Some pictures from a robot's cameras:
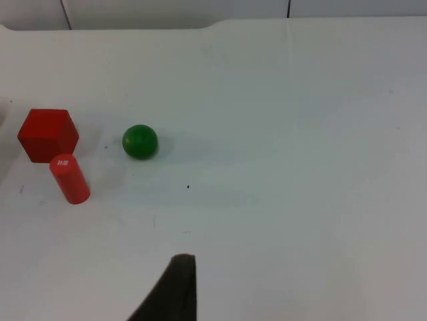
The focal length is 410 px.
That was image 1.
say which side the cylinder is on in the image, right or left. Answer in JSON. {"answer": "left"}
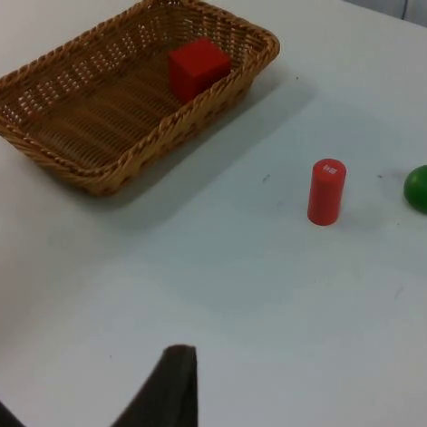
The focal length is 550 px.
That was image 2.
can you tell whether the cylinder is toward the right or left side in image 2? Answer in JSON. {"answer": "right"}
